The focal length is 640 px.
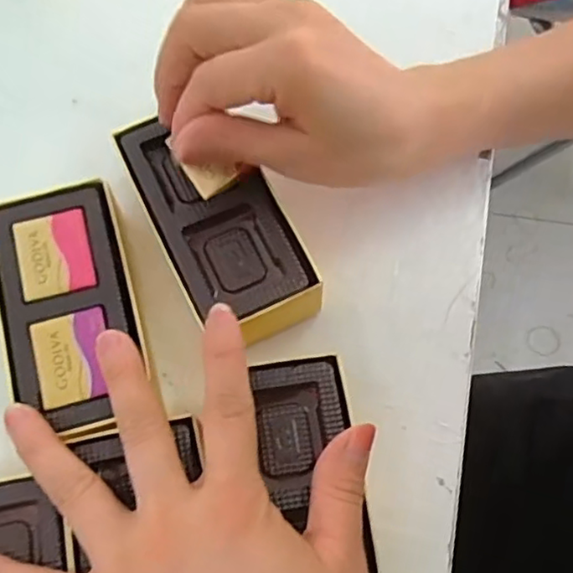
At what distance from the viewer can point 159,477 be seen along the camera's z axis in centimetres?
22.7

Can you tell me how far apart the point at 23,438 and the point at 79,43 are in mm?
237

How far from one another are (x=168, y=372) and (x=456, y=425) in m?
0.136

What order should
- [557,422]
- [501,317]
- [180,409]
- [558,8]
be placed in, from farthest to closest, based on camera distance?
[501,317] → [558,8] → [557,422] → [180,409]

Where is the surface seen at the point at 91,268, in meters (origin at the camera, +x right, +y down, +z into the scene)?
(-0.086, -0.006, 0.292)

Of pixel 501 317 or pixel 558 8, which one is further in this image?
pixel 501 317

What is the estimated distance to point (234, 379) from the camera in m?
0.244

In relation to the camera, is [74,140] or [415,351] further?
[74,140]

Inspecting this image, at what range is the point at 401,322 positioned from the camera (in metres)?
0.305

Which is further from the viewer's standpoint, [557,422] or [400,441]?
[557,422]

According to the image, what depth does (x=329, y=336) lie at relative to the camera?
0.987 feet

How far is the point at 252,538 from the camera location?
210 millimetres

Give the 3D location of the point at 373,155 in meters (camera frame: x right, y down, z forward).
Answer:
(0.038, -0.054, 0.280)

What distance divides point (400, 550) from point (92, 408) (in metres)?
0.143

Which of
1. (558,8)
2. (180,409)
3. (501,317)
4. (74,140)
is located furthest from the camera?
(501,317)

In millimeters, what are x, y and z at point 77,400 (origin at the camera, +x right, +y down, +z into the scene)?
(-86, 48, 267)

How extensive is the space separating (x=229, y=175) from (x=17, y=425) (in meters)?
0.141

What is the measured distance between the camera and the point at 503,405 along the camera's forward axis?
1.492 feet

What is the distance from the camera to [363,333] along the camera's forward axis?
302mm

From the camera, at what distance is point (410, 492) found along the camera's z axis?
27.0 cm

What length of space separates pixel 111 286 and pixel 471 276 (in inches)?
6.66

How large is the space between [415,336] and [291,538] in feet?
0.408

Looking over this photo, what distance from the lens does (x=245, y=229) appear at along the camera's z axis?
301mm
